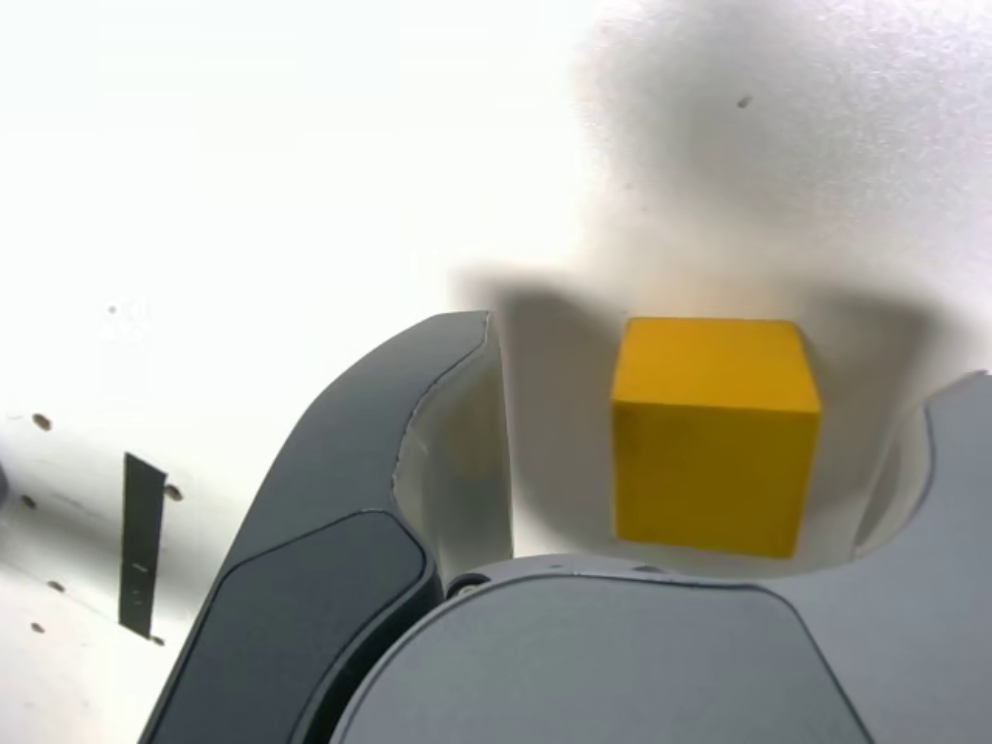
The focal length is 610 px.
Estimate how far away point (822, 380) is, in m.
0.151
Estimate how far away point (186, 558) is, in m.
0.280
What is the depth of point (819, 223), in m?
0.133
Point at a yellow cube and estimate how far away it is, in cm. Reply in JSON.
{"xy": [713, 433], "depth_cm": 11.7}
